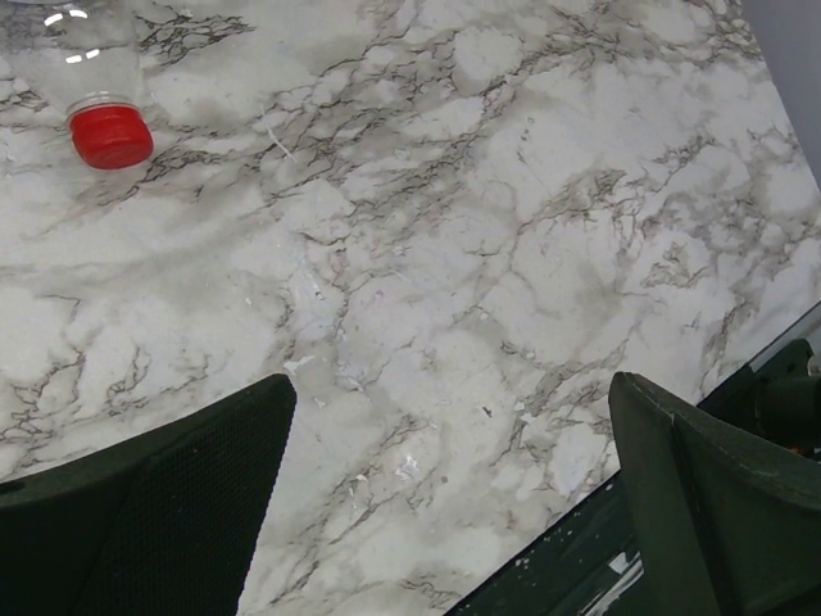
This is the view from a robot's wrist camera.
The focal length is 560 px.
Q: Tearing strips off a print of this image starting at its bottom, which of the red cap near (110,135) or the bottle near (66,41) is torn away first?
A: The red cap
Q: Would a small move of the gripper to the camera's left take it farther from the bottle near (66,41)?
A: No
Q: Want the red cap near (110,135) farther from the image centre? Push it from which side, right or left?
A: Right
Q: Would panning the wrist camera slightly right bring the red cap near (110,135) nearer the image centre?
A: No
